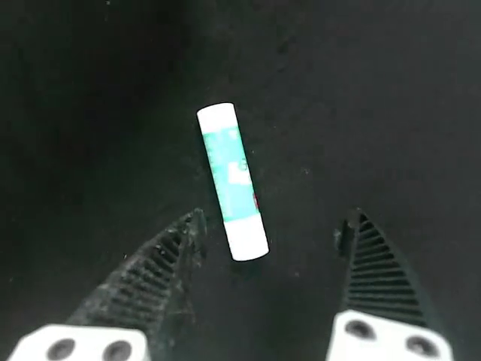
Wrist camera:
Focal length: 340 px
the white-and-teal glue stick real width	2.1 cm
sensor-to-white-and-teal glue stick distance	18.5 cm
the white-and-teal glue stick real-world length	8.7 cm
